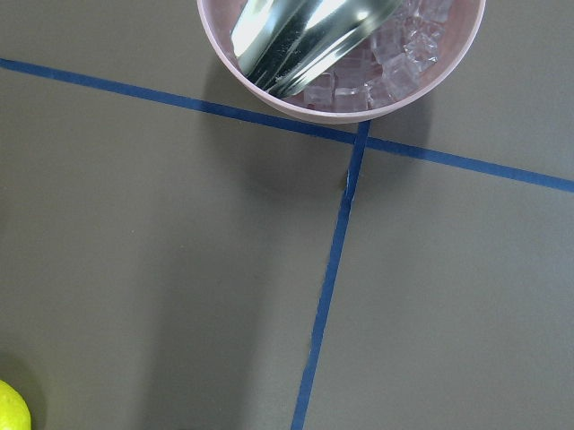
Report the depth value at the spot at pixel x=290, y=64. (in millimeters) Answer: Roughly 313 mm.
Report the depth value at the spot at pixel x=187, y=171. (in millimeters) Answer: Roughly 375 mm.
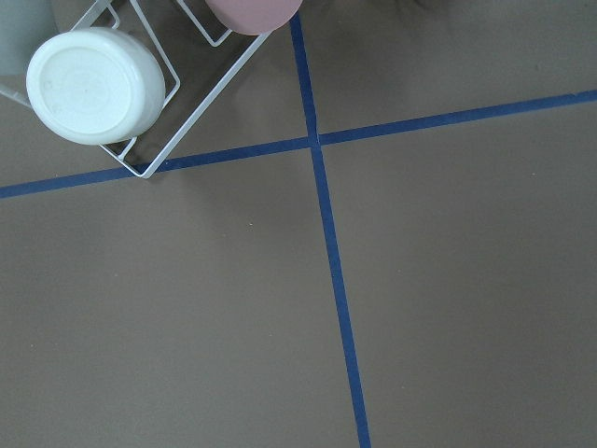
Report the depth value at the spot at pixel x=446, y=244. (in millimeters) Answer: Roughly 379 mm.
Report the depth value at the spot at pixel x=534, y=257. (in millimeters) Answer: Roughly 378 mm.
